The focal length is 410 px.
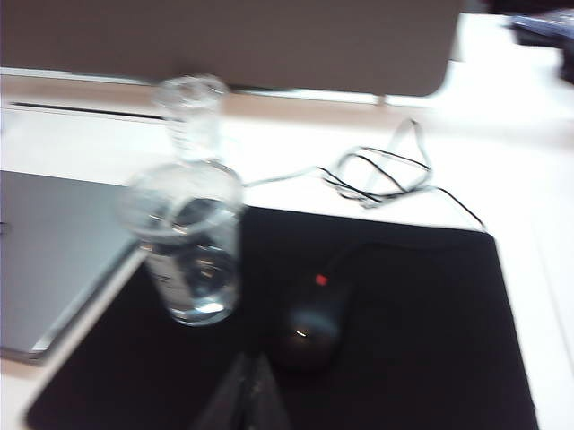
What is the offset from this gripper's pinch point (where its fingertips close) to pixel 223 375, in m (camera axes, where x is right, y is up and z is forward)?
(-0.045, -0.091, 0.228)

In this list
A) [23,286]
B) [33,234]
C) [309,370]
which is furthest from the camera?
[33,234]

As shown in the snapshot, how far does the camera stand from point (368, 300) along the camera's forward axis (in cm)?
38.0

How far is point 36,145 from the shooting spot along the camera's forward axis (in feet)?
2.121

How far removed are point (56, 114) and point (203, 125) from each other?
1.238 ft

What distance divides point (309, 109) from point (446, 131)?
23.3 centimetres

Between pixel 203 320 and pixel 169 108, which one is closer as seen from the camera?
pixel 203 320

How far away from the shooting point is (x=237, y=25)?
70.4 centimetres

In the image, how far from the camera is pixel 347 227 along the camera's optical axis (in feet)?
1.522

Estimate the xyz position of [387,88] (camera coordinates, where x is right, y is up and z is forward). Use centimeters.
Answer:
(16.3, 21.6, 70.2)

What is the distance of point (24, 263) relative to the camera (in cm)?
40.8

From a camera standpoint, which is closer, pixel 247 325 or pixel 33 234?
pixel 247 325

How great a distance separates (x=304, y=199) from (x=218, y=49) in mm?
388

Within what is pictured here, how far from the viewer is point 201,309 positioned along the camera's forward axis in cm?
34.9

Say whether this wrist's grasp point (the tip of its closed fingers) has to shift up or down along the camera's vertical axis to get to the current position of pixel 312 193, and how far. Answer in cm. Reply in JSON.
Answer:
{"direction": "up", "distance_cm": 6.4}

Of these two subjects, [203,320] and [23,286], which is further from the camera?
[23,286]

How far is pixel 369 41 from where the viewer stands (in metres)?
0.662

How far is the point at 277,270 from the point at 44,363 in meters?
0.215

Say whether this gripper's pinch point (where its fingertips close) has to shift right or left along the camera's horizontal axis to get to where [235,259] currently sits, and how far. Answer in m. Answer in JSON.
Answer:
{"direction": "left", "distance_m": 0.040}

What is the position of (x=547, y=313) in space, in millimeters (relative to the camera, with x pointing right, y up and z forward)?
(230, -90, 368)

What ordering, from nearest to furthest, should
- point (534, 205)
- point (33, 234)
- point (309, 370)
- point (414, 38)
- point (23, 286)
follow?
point (309, 370)
point (23, 286)
point (33, 234)
point (534, 205)
point (414, 38)

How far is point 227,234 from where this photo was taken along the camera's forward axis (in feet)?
1.033

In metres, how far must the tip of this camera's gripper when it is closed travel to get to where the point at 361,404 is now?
0.240

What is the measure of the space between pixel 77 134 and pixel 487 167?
2.073ft

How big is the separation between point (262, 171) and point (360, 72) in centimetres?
27.2

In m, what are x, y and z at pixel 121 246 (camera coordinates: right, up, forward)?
(-0.177, -0.034, 0.425)

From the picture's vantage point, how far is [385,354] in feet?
1.100
